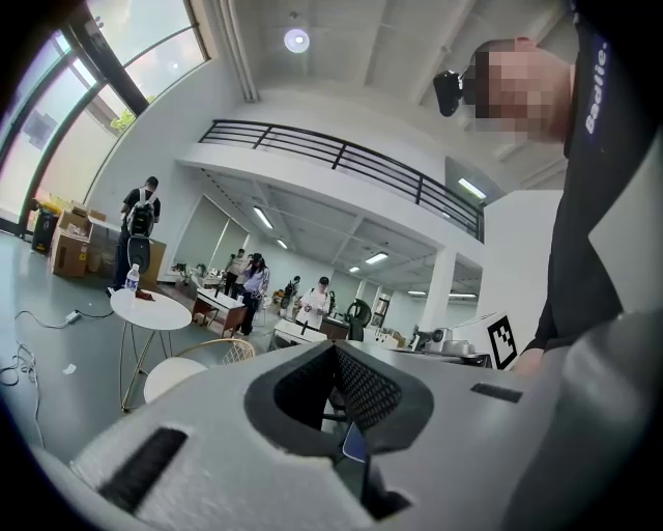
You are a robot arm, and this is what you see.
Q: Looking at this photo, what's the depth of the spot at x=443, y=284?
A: 201 centimetres.
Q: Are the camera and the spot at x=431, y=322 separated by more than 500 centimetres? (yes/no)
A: No.
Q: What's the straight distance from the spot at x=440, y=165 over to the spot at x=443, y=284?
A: 257 centimetres.
